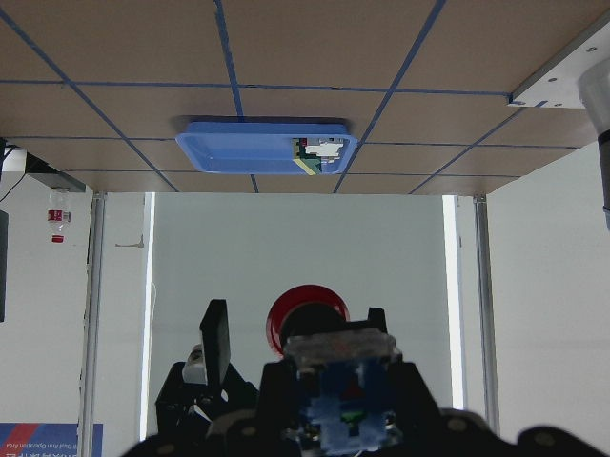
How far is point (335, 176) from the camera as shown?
118.5 cm

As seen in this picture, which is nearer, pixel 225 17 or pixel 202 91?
pixel 225 17

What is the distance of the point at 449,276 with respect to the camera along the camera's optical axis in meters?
2.520

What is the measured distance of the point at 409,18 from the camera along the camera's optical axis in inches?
19.77

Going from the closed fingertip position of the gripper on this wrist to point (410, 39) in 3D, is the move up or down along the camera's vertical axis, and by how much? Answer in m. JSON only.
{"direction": "up", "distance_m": 0.290}

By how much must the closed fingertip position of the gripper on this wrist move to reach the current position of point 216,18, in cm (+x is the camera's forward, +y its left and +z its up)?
(33.9, 11.3, 29.5)

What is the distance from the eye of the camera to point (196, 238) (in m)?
2.494

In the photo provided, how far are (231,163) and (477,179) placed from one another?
680 mm

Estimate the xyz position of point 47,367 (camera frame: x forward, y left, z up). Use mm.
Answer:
(2353, 1384, -744)

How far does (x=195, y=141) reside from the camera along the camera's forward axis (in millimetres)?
868

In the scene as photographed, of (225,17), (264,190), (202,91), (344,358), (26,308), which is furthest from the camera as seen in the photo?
(26,308)

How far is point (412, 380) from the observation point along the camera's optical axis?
0.135 metres

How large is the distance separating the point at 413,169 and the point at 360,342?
1.024 meters

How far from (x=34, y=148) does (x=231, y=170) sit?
1.350 feet

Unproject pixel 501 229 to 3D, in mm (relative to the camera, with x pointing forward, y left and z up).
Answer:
(2567, -1128, -8)

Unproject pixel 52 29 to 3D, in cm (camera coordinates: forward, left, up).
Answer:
(51.4, 29.7, 23.3)

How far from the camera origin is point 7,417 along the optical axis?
230.7cm

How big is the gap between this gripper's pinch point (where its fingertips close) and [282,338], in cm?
3.8

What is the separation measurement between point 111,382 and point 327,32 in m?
2.391

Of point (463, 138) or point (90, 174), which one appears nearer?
point (463, 138)

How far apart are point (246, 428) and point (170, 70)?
0.599m

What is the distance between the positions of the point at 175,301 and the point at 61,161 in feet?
5.067

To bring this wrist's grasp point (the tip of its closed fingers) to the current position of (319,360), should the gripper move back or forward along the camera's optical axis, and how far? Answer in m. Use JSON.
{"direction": "back", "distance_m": 0.022}

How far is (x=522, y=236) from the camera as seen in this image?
2.567 metres

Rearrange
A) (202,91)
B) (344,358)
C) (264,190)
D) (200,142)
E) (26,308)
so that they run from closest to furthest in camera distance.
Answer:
(344,358) < (202,91) < (200,142) < (264,190) < (26,308)

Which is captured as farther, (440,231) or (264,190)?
(440,231)

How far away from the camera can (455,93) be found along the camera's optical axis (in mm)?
696
